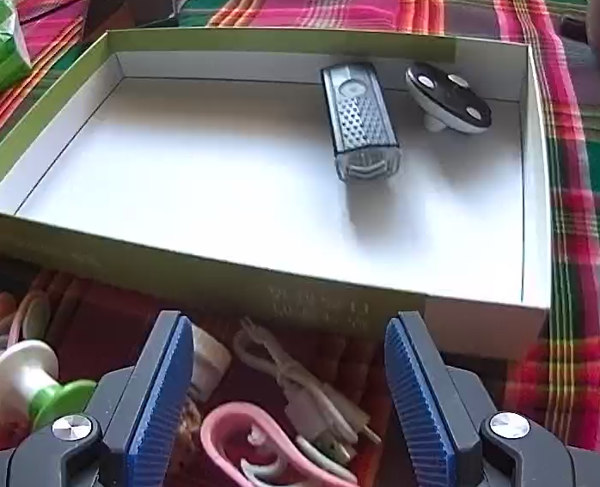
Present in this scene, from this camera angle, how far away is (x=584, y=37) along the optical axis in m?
0.284

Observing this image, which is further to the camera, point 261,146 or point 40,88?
point 40,88

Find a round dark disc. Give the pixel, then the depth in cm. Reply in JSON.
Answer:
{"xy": [448, 100], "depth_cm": 22.5}

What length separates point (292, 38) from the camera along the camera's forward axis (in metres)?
0.259

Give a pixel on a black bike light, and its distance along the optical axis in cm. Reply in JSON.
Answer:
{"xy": [362, 124], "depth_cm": 21.9}

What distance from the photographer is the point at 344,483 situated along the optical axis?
0.454ft

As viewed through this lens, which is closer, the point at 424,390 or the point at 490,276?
the point at 424,390

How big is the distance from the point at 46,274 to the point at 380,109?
166 mm

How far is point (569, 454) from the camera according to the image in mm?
73

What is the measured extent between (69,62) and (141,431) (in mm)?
337

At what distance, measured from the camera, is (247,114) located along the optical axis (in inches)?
10.56

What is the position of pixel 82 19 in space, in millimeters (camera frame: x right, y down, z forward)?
(-184, -186, 389)

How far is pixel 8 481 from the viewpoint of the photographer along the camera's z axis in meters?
0.065

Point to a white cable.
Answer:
(306, 389)

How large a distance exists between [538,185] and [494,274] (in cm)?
3.7

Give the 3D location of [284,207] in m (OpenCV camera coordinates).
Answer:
(-0.006, -0.015, 0.226)

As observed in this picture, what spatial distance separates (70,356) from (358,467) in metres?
0.117

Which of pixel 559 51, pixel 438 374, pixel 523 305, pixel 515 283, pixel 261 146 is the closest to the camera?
pixel 438 374

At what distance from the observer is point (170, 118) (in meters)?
0.276

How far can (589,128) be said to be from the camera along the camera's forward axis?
0.235m
